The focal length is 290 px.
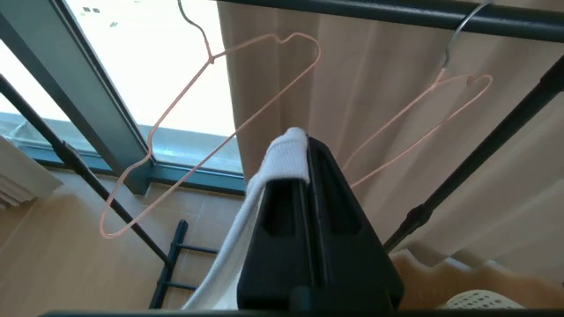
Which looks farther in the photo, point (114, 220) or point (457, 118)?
point (114, 220)

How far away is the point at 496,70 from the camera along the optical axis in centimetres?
50.5

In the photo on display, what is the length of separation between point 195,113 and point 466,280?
1.371 meters

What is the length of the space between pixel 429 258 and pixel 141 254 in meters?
1.234

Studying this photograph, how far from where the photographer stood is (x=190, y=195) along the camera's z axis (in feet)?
4.671

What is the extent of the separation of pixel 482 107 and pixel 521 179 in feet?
0.956

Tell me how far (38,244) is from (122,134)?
2.120ft

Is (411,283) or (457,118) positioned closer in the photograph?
(457,118)

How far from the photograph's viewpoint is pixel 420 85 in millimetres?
543

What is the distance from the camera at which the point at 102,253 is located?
1.257 m

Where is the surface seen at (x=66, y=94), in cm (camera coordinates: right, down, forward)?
(-67.6, -20.7, 89.2)

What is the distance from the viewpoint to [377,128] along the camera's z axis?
663 millimetres

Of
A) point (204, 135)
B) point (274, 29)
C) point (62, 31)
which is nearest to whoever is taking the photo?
point (274, 29)

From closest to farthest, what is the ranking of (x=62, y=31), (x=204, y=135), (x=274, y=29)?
(x=274, y=29)
(x=62, y=31)
(x=204, y=135)

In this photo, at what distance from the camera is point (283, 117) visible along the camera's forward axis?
71.4 centimetres

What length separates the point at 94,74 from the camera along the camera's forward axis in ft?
3.245

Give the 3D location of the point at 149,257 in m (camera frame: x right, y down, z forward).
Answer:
(-0.580, 0.428, 1.255)

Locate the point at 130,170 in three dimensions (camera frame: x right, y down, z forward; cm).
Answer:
(-66.0, 4.5, 125.3)

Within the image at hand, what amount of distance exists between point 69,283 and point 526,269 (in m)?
1.895

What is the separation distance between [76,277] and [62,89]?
0.805 meters

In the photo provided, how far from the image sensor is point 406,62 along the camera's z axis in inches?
20.50

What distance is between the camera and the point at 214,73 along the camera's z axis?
0.933m

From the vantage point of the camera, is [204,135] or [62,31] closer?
[62,31]
